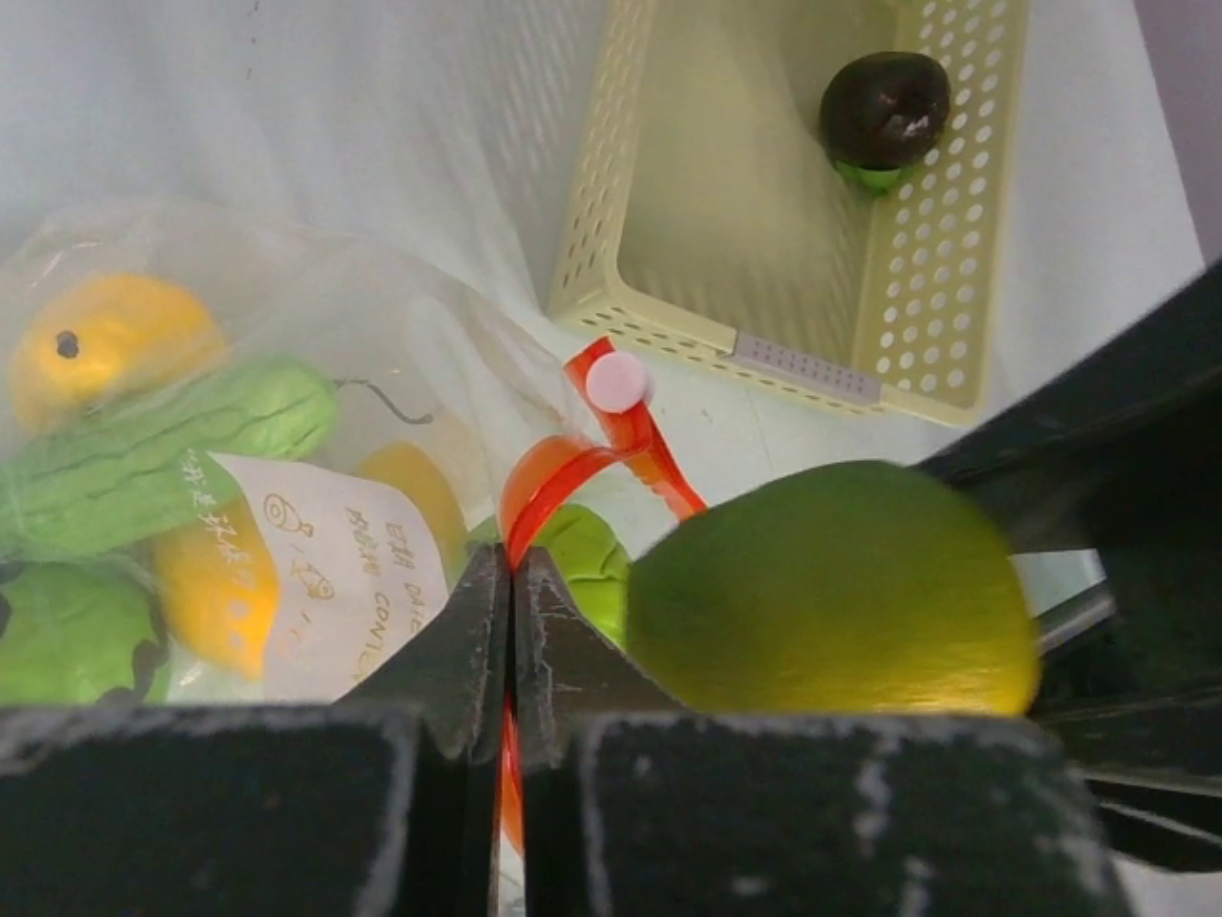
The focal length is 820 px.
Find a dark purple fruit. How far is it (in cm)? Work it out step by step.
Position in the image: (883, 106)
Edges: (841, 69), (926, 154)
Span in the image = √((926 - 841)² + (154 - 69)²) = 120 px
True span ≈ 6.4 cm
Depth = focal length · true span / span in the image = 820 · 6.4 / 120 = 43.7 cm
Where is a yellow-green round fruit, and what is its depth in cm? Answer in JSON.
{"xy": [839, 595], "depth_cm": 13.4}
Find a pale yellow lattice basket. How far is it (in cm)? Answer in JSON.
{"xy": [779, 365], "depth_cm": 35.3}
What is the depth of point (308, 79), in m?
0.37
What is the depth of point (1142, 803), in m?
0.16
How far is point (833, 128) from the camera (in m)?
0.45
